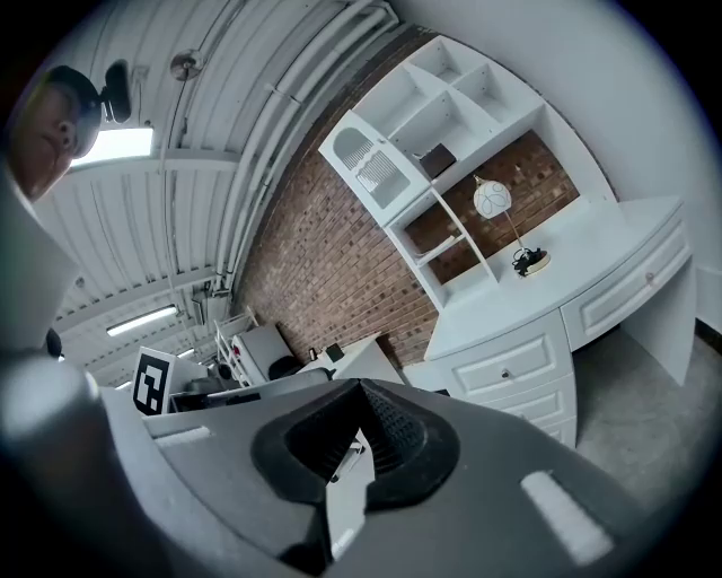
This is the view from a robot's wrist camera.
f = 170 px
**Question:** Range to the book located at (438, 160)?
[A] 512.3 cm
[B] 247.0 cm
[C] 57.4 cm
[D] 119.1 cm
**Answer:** [C] 57.4 cm

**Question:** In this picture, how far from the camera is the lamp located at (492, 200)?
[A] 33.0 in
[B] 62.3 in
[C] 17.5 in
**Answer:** [C] 17.5 in

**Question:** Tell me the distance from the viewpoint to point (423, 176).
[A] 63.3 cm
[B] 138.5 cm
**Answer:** [A] 63.3 cm

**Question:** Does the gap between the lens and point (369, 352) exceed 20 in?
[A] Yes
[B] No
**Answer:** [A] Yes

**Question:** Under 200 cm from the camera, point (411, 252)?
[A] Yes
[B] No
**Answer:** [A] Yes

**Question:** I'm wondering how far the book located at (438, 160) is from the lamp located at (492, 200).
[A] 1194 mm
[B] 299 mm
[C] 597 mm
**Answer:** [B] 299 mm

